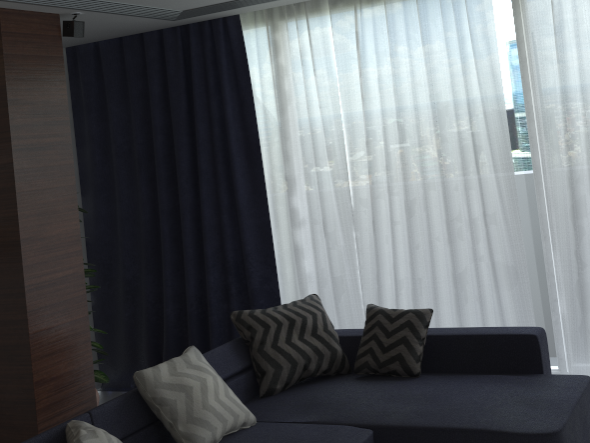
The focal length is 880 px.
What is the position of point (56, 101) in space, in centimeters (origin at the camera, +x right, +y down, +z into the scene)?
(-138, -69, 516)

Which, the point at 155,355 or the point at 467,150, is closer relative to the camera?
the point at 467,150

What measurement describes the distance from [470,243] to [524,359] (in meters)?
0.95

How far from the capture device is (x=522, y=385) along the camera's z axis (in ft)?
14.7

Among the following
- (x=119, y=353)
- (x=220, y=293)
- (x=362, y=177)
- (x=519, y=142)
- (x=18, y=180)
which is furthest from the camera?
(x=119, y=353)

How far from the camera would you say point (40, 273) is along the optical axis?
16.5 ft

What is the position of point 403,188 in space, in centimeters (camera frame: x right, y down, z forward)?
(69, -21, 560)

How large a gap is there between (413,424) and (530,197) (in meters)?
1.81

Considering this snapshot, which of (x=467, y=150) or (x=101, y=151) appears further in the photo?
(x=101, y=151)

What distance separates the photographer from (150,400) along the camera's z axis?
13.6ft

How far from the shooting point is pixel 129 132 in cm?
656

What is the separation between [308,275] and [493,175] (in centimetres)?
147

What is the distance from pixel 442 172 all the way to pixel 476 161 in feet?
0.76

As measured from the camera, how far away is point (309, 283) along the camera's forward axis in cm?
607

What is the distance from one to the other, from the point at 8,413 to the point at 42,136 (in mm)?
1496

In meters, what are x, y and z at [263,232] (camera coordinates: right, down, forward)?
(-0.21, 0.07, 6.12)

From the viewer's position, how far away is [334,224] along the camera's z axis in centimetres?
593

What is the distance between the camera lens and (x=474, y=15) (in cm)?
526

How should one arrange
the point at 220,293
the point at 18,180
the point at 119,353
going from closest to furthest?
the point at 18,180 < the point at 220,293 < the point at 119,353

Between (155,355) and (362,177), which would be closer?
(362,177)

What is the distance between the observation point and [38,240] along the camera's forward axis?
5022 mm

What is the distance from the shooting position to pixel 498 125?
5283 mm

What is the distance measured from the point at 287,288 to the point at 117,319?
1.44m
